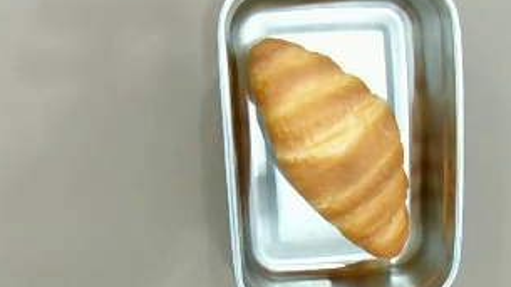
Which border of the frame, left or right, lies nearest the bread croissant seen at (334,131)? right
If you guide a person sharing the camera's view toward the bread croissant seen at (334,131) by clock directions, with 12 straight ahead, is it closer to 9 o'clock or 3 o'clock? 3 o'clock
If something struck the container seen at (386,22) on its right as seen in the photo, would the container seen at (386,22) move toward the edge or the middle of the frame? the middle
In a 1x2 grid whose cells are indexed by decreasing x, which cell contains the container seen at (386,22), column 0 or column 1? column 0
